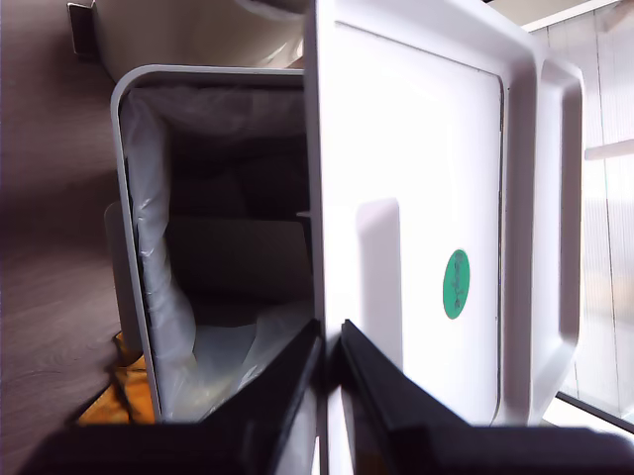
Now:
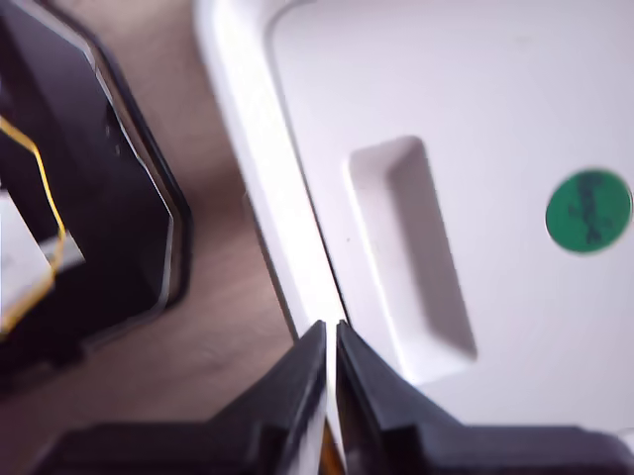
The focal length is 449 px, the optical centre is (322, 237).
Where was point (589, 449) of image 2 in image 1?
on the gripper
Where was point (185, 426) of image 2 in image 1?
on the gripper
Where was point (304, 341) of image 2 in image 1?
on the gripper
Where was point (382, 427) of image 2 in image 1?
on the gripper
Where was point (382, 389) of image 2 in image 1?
on the gripper
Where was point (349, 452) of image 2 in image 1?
on the gripper
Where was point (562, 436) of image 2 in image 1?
on the gripper
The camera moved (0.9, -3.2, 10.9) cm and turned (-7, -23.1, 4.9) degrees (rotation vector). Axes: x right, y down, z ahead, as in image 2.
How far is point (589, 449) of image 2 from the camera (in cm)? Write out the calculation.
Same point in image 1: it moves with the camera, so can't triangulate
Depth ~ 5.3 cm
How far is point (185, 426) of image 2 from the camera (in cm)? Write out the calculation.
Same point in image 1: it moves with the camera, so can't triangulate
Depth ~ 5.7 cm
